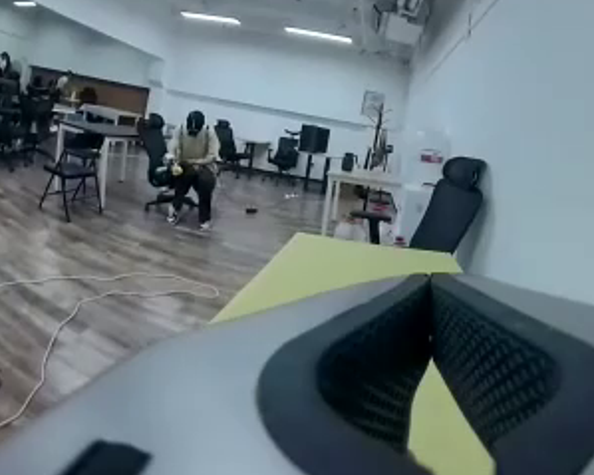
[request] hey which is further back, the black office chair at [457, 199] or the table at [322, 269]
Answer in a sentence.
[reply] Between the black office chair at [457, 199] and the table at [322, 269], the object deeper in the scene is the black office chair.
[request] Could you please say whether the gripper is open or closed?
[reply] Its fingertips appear closed together
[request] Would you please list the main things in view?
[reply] There are office chairs, tables, a seated person, a monitor, a white cable on the floor, a yellow surface and the gripper in the foreground.
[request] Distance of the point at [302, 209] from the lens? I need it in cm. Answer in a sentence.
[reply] From the look of it, the point at [302, 209] is 457 cm from the camera.
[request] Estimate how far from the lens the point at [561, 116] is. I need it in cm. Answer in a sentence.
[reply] The point at [561, 116] is at a depth of 63 cm.
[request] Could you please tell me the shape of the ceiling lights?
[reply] Long and narrow strips
